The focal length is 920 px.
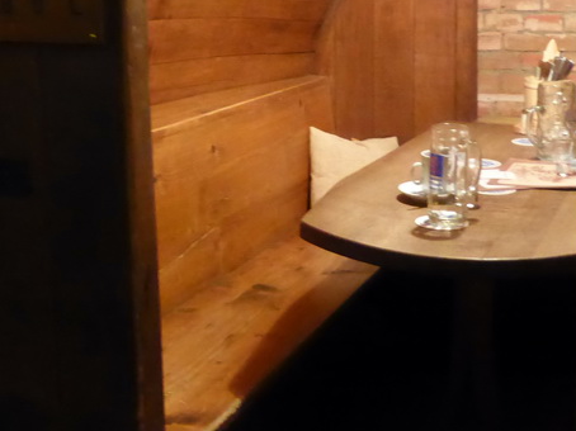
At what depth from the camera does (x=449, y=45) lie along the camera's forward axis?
4497 mm

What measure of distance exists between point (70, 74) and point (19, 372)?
0.72 metres

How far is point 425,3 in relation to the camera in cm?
449

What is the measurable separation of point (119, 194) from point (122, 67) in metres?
0.27

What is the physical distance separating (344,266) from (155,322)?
176 cm

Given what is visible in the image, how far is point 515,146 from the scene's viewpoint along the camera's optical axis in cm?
373

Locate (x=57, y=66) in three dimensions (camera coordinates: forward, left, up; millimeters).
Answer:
(1963, 482, 315)

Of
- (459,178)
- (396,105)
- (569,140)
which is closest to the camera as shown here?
(459,178)

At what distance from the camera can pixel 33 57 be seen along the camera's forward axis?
1981 mm

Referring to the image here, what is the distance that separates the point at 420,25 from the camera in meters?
4.53

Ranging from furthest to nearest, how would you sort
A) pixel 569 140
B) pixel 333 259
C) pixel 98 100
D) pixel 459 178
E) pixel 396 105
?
pixel 396 105, pixel 333 259, pixel 569 140, pixel 459 178, pixel 98 100

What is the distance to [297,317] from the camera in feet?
10.7

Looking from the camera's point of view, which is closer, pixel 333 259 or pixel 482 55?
pixel 333 259

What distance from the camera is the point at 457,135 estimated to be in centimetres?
270

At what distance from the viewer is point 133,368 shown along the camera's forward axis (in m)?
2.09

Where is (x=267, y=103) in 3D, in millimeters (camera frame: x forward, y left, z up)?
(3912, 88, 477)

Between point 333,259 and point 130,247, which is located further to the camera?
point 333,259

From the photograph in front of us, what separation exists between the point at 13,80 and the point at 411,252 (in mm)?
1033

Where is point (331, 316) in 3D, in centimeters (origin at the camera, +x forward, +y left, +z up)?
(329, -16, -35)

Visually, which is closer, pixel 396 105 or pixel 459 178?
pixel 459 178

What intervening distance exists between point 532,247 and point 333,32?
2.53 m

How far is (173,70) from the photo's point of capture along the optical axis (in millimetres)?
3485

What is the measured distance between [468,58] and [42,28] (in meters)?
2.95
